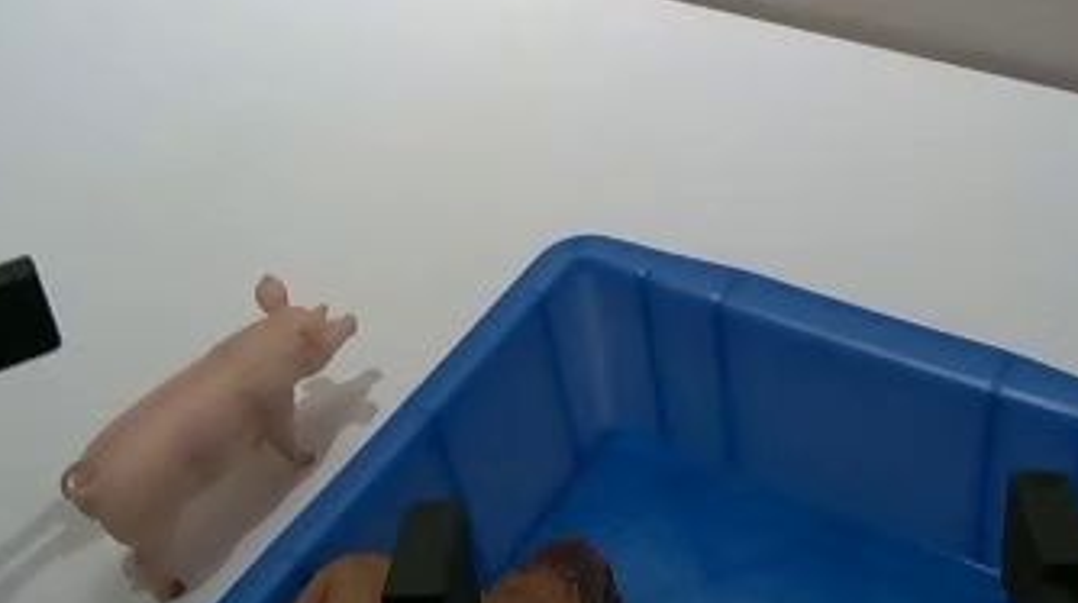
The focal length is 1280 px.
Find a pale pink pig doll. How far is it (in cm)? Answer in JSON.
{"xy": [214, 411], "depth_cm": 35.1}
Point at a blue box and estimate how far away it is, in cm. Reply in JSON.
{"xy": [782, 459], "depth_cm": 35.3}
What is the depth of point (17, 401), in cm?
42.3
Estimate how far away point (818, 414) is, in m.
0.34
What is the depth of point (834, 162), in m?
0.48
